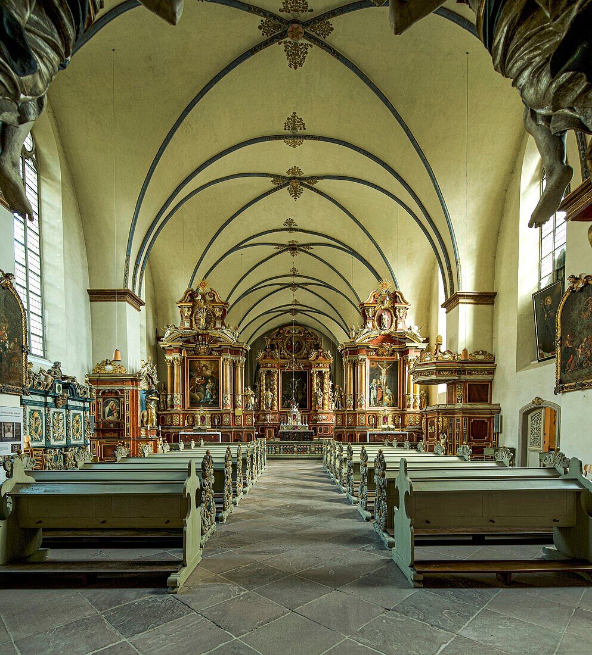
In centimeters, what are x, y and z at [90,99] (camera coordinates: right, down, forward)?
(-505, -562, 1211)

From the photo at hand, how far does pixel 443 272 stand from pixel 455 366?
10.5 feet

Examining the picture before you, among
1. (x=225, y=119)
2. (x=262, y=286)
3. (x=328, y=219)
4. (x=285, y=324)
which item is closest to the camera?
(x=225, y=119)

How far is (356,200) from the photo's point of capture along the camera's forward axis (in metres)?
18.6

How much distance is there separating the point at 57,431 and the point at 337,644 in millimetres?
9723

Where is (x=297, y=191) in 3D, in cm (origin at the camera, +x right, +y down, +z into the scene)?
(7, -514, 1856)

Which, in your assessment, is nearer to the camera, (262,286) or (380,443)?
(380,443)

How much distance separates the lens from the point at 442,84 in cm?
1175

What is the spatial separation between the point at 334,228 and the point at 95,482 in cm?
1749

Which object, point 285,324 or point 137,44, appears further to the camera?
point 285,324

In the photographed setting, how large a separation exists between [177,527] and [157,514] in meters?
0.26

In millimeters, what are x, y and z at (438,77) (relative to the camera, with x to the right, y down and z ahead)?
(3358, -5894, 11586)

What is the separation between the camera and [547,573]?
5148 millimetres

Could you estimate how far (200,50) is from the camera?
11281 mm

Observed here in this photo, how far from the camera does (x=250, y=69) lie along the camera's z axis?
12156 millimetres

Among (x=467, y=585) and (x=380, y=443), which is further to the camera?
(x=380, y=443)

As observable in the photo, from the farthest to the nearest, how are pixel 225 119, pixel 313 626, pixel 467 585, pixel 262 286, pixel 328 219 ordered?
pixel 262 286 → pixel 328 219 → pixel 225 119 → pixel 467 585 → pixel 313 626

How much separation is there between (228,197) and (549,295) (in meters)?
11.8

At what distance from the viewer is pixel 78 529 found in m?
5.48

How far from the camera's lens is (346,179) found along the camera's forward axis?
1708 cm

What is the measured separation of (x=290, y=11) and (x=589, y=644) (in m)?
11.8

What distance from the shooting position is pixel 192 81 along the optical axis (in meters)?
12.0

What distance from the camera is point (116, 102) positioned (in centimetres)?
1219
